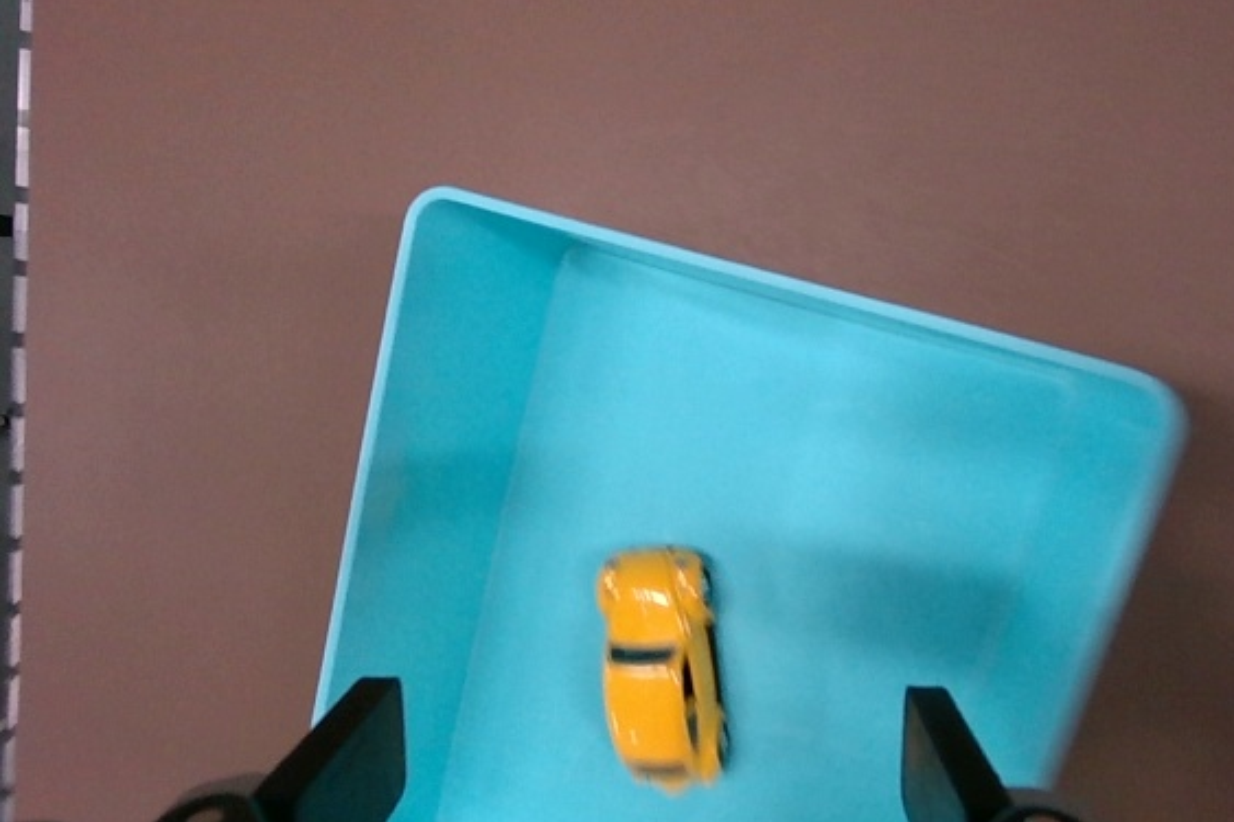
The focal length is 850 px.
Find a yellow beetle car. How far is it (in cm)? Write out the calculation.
Location: (665, 711)
Edges: (645, 548), (674, 792)
Apparent size = √((674 - 645)² + (792 - 548)²) = 246 px
Physical size ≈ 10.7 cm
Depth = focal length · physical size / apparent size = 850 · 10.7 / 246 = 37.0 cm
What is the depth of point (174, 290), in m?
0.433
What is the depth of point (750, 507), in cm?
36.6
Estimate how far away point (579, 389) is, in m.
0.379
